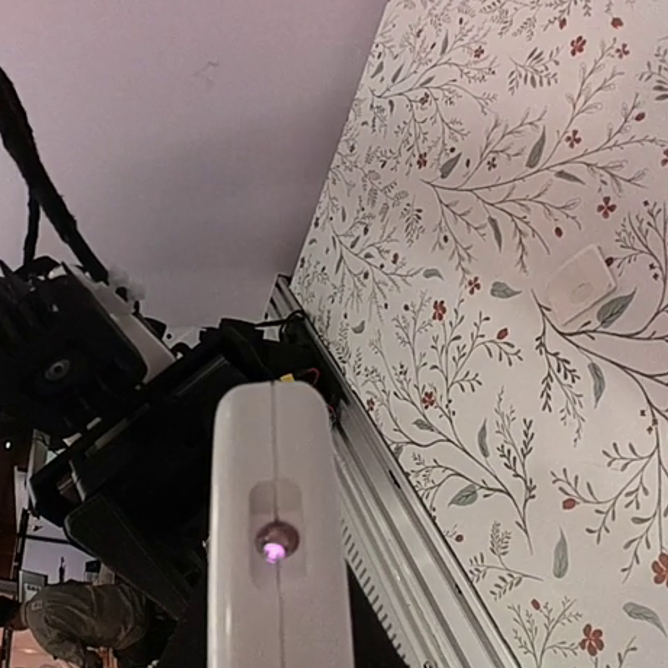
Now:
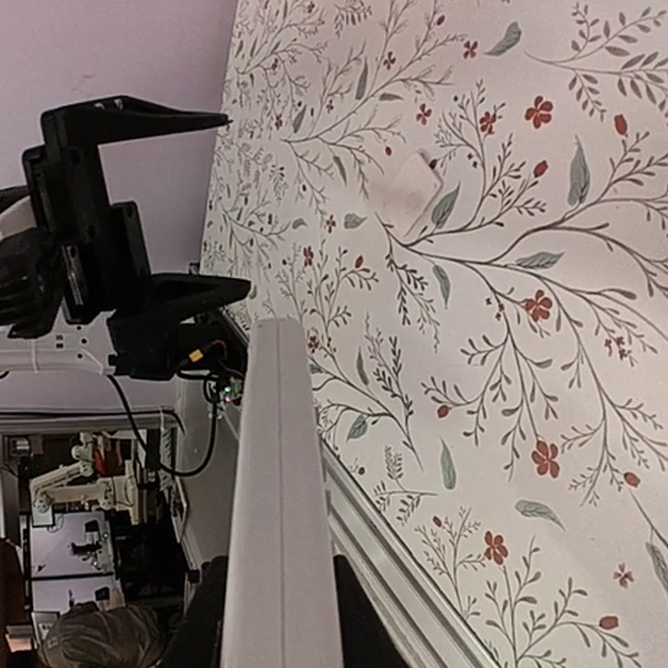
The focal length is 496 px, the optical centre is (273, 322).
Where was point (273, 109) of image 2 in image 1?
[416, 145]
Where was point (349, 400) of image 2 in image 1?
[461, 467]
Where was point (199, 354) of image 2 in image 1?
[290, 377]
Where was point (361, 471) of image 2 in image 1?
[459, 538]
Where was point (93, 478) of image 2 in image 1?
hidden
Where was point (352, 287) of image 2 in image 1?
[489, 357]
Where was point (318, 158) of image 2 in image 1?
[468, 213]
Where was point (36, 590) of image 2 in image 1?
[29, 548]
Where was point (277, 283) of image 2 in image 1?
[393, 326]
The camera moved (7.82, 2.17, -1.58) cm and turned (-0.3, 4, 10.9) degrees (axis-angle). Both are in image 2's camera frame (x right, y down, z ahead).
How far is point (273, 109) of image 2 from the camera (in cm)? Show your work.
Match in image 1: (416, 145)
Lens distortion: too large to triangulate
Estimated depth ≈ 50.6 cm
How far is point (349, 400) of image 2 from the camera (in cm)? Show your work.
Match in image 1: (461, 467)
Lens distortion: too large to triangulate
Estimated depth ≈ 37.5 cm
